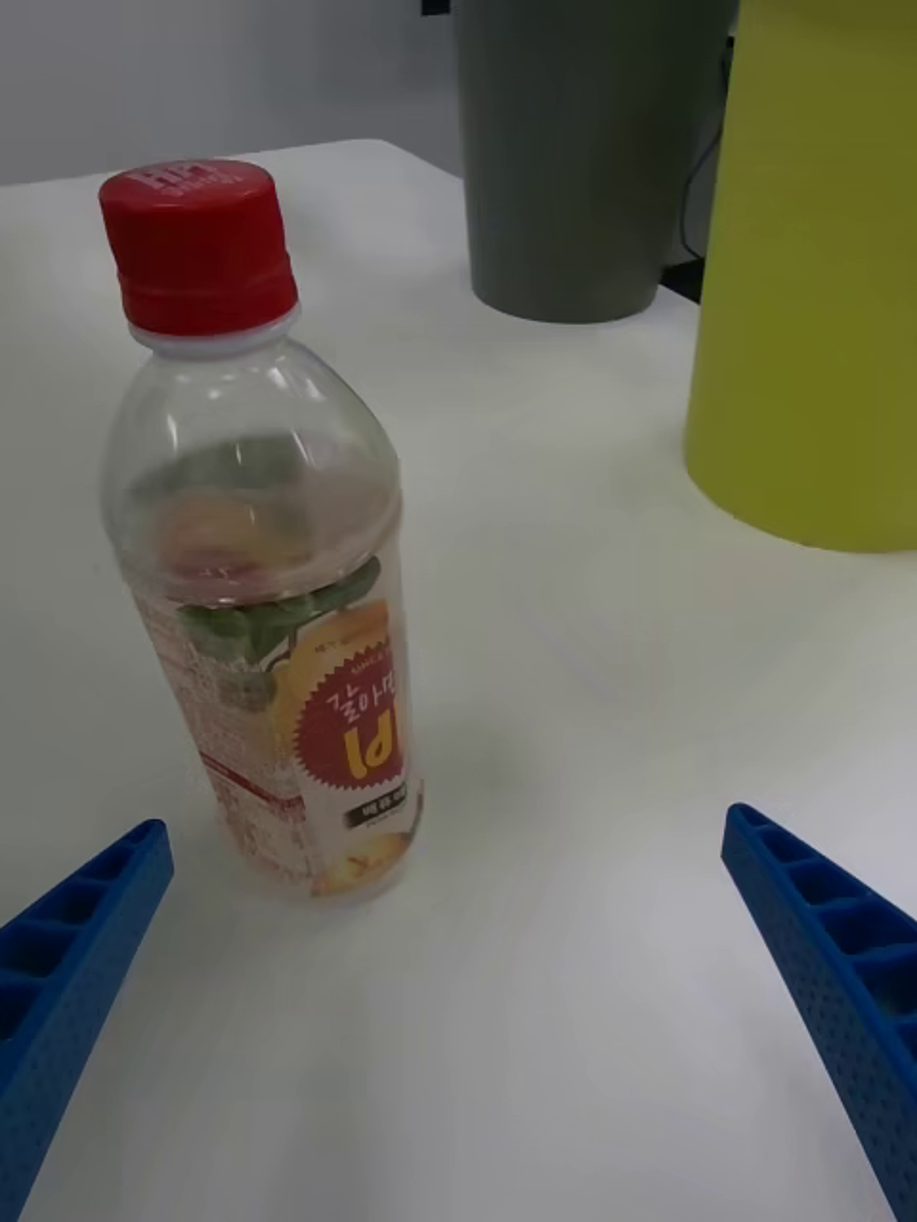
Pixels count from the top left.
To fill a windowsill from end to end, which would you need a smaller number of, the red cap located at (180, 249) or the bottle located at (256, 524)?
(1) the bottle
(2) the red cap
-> 1
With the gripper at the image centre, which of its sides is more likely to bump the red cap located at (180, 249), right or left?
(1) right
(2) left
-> 2
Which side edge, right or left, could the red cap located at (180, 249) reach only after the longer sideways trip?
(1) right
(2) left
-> 1
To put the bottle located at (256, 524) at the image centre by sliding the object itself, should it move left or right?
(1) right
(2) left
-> 1
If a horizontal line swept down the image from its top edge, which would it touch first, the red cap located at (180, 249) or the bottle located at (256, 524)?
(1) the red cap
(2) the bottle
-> 1
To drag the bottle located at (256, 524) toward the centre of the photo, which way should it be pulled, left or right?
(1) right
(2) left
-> 1
